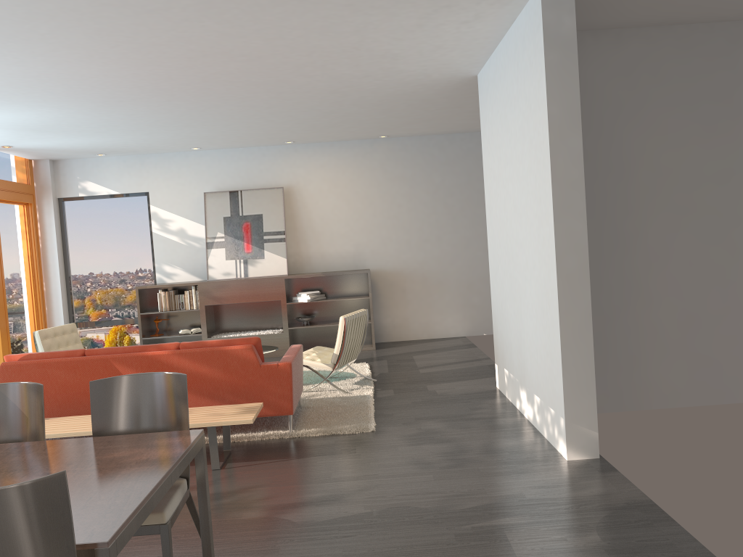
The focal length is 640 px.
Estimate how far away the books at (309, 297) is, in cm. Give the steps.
Edges: (292, 298), (326, 297)
Real size ≈ 49.7 cm
Size in the image = √((326 − 292)² + (298 − 297)²) = 34 px
Depth = focal length × real size ÷ size in the image = 640 × 49.7 ÷ 34 = 935.5 cm
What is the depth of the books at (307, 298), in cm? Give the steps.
Edges: (292, 298), (326, 298)
Real size ≈ 49.3 cm
Size in the image = 326 − 292 = 34 px
Depth = focal length × real size ÷ size in the image = 640 × 49.3 ÷ 34 = 928.0 cm
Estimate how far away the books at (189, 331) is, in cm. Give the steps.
Edges: (178, 332), (201, 330)
Real size ≈ 34.2 cm
Size in the image = √((201 − 178)² + (332 − 330)²) = 23 px
Depth = focal length × real size ÷ size in the image = 640 × 34.2 ÷ 23 = 951.7 cm
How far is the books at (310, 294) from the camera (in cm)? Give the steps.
Edges: (296, 294), (320, 294)
Real size ≈ 35.8 cm
Size in the image = 320 − 296 = 24 px
Depth = focal length × real size ÷ size in the image = 640 × 35.8 ÷ 24 = 954.7 cm
